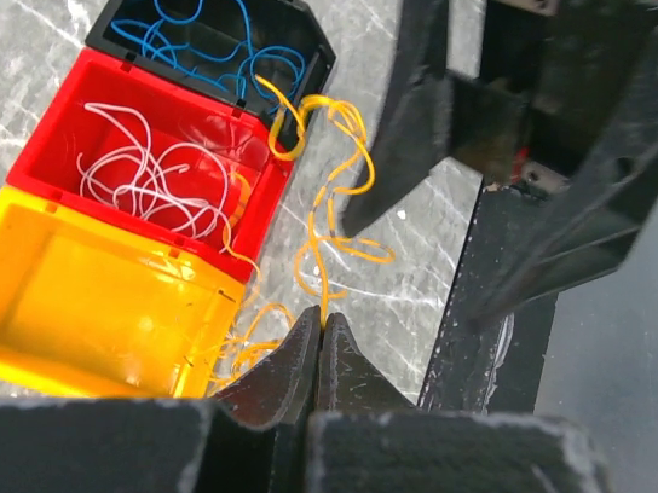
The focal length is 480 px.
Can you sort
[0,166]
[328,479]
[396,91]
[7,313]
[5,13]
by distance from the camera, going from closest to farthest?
[328,479], [396,91], [7,313], [0,166], [5,13]

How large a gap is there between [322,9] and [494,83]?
358 millimetres

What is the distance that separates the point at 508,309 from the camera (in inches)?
7.15

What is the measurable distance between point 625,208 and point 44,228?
0.399m

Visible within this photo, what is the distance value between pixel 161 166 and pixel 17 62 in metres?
0.154

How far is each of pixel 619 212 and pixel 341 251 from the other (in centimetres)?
29.7

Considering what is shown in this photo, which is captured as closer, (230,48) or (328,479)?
(328,479)

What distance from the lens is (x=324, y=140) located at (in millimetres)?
479

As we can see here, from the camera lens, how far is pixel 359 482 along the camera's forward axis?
30 millimetres

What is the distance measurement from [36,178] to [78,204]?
4.2 centimetres

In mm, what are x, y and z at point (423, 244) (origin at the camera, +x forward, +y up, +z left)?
(477, 2, -96)

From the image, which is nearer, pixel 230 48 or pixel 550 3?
pixel 550 3

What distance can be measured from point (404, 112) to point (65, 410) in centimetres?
19.8

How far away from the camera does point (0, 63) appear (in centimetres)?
42.7

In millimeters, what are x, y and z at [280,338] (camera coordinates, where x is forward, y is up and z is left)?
(425, -83, 44)

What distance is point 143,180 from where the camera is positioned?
0.427 metres

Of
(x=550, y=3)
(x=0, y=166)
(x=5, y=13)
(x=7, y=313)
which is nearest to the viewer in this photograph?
(x=550, y=3)

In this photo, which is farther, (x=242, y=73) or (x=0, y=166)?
(x=242, y=73)

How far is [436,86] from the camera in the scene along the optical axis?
8.43 inches

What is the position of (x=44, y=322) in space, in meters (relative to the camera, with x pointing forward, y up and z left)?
(0.387, -0.061, 0.231)

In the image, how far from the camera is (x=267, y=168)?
412 mm

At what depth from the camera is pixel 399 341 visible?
0.449 m

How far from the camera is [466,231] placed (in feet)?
1.612
